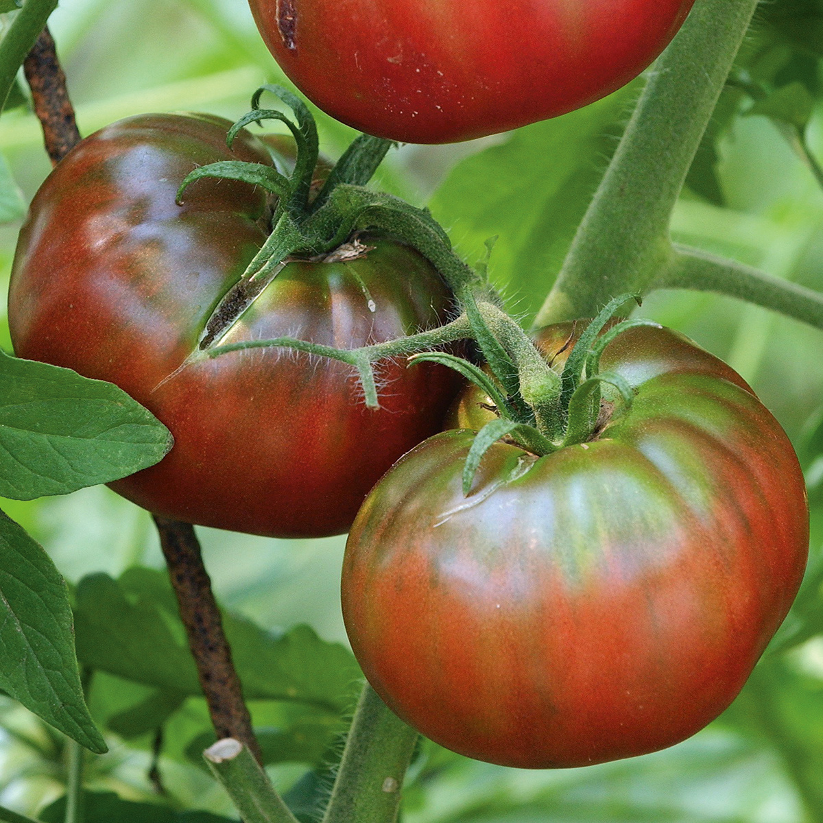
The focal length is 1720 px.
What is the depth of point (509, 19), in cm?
30.5
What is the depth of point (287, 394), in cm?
34.3
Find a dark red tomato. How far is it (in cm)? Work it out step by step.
Location: (583, 570)
Edges: (372, 682), (793, 458)
Size in pixels = sqrt((793 - 372)^2 + (682 - 458)^2) = 477 px
Actual size ≈ 8.6 cm
Distance from the camera = focal length * actual size / size in pixels = 1720 * 8.6 / 477 = 31.0 cm
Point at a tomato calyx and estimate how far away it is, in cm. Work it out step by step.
Location: (320, 221)
Edges: (221, 161), (458, 297)
Size in pixels = sqrt((458 - 221)^2 + (297 - 161)^2) = 273 px
Actual size ≈ 5.7 cm
Distance from the camera = focal length * actual size / size in pixels = 1720 * 5.7 / 273 = 35.9 cm
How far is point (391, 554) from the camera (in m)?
0.32
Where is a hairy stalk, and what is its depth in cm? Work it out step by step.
Location: (365, 351)
Edges: (206, 354), (468, 337)
Size in pixels = sqrt((468 - 206)^2 + (354 - 337)^2) = 263 px
Actual size ≈ 5.1 cm
Distance from the camera = focal length * actual size / size in pixels = 1720 * 5.1 / 263 = 33.4 cm
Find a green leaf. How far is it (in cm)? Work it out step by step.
Location: (164, 655)
Edges: (75, 613), (356, 684)
Size in pixels = sqrt((356 - 75)^2 + (684 - 613)^2) = 290 px
Actual size ≈ 8.0 cm
Distance from the camera = focal length * actual size / size in pixels = 1720 * 8.0 / 290 = 47.4 cm
